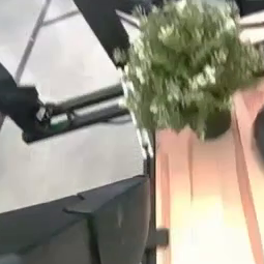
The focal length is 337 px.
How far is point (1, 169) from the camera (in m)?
2.08
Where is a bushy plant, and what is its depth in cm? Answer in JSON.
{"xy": [187, 60], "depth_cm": 40.6}
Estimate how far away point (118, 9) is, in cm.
48.3
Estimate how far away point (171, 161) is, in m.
0.55
